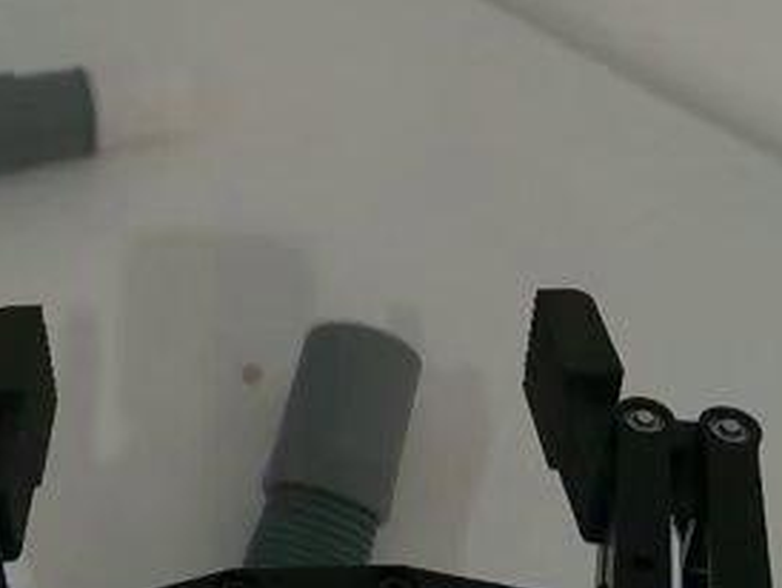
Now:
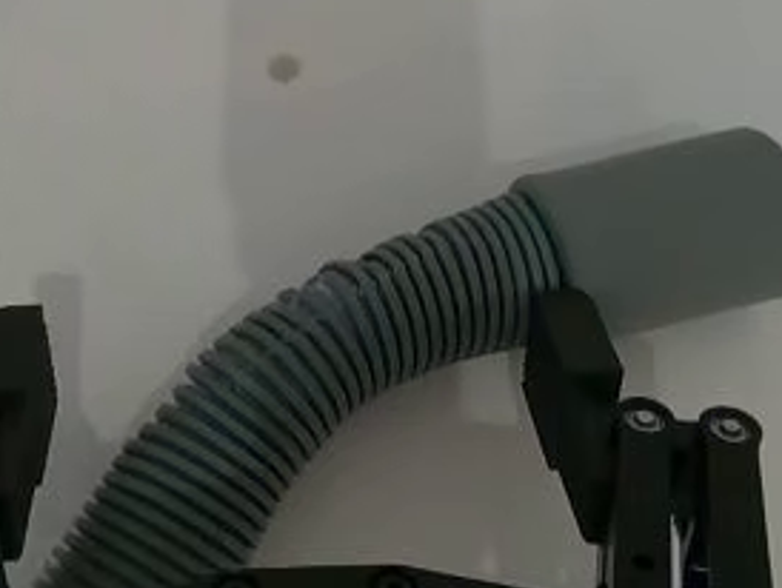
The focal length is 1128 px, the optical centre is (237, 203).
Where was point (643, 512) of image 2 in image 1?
on the gripper
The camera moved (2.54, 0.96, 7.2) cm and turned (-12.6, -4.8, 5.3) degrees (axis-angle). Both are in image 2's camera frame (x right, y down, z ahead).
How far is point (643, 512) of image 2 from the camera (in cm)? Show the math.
In image 1: it moves with the camera, so can't triangulate
Depth by eye ≈ 13.5 cm
